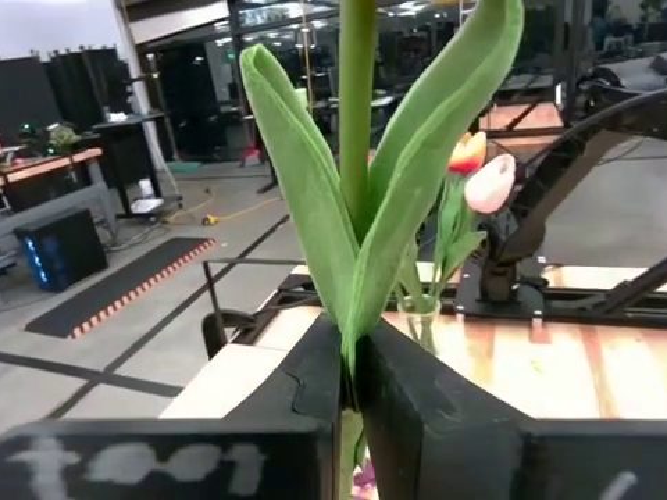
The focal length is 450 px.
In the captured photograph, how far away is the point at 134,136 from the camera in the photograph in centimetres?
394.8

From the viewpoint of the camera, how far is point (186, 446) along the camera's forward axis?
3.4 cm

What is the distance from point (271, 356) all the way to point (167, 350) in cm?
177.8

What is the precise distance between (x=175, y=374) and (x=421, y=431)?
2133 mm

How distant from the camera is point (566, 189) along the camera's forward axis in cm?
53.2

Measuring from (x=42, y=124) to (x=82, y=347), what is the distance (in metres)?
2.156

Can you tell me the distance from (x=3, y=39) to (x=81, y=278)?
216.4 cm

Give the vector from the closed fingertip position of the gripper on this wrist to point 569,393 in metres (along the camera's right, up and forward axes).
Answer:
(0.270, -0.148, 0.426)

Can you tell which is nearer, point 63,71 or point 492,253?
point 492,253

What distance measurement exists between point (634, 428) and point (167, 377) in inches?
85.07

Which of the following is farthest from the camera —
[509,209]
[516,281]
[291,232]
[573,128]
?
[291,232]

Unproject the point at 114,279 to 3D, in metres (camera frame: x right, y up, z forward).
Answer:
(-1.516, -0.207, 3.031)

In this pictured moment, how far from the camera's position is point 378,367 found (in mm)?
80

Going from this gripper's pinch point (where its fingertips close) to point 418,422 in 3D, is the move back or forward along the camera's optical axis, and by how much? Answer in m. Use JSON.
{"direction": "back", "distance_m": 0.049}

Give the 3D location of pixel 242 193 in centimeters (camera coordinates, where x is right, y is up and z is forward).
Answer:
(-92.6, 56.9, 452.6)

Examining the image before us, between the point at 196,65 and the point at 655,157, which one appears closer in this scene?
the point at 655,157

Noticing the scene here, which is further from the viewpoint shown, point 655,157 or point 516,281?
point 655,157

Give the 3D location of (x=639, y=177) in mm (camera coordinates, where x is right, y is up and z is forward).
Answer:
(2382, 568, 3601)

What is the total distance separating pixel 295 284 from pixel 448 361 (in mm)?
331

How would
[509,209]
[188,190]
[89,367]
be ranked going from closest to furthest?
[509,209], [89,367], [188,190]

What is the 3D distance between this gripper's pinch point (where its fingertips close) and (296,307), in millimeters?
691

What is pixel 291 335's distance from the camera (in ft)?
2.357

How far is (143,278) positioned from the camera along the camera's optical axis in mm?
2974

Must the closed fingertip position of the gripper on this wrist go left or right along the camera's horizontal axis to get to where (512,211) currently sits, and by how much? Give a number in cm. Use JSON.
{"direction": "right", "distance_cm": 23.4}

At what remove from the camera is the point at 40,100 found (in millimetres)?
3476

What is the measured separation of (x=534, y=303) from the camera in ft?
2.224

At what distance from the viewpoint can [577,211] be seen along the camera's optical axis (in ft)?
10.303
